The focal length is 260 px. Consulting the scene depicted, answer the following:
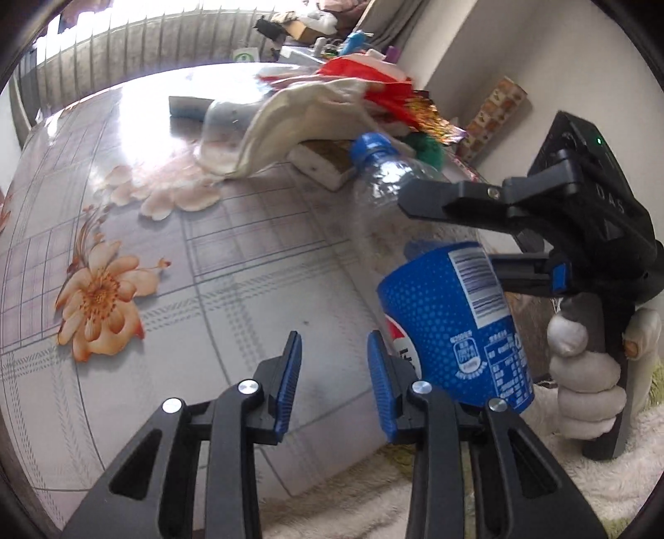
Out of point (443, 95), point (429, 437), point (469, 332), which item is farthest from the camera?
point (443, 95)

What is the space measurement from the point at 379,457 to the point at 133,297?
0.626 feet

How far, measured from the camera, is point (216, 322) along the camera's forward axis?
146 mm

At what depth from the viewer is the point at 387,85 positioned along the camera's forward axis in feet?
0.62

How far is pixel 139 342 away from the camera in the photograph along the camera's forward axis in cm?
12.0

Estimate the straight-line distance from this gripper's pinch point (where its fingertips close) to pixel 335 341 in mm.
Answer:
33

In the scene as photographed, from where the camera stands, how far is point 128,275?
0.14m

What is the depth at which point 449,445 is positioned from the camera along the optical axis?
0.167 ft

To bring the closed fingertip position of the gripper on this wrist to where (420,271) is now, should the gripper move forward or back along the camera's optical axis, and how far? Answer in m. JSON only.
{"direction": "back", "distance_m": 0.021}

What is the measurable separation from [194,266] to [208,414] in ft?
0.39

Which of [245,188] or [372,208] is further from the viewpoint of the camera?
[245,188]

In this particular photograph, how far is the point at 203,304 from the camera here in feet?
0.49

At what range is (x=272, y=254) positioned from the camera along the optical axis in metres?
0.18

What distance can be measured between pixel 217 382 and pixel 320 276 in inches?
3.99

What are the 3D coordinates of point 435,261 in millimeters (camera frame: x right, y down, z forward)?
(46, -8, 107)

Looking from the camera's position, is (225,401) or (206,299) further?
(206,299)

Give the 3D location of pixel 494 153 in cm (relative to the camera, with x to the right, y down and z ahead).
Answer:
(115.8, -89.8, 137.9)

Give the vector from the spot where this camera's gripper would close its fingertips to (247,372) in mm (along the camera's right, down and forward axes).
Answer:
(-49, 20, 6)

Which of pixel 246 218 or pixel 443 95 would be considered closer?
pixel 246 218

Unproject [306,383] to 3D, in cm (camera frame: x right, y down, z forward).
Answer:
(-1.5, 6.2, 14.3)

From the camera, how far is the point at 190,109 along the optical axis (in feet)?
0.70

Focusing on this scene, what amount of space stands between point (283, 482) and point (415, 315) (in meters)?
0.12

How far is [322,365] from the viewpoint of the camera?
152 millimetres

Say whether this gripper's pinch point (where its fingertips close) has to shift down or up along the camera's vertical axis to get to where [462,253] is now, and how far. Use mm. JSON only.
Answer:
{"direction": "up", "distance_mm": 47}

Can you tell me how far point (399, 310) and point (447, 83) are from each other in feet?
5.47

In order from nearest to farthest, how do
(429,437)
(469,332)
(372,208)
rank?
(429,437), (469,332), (372,208)
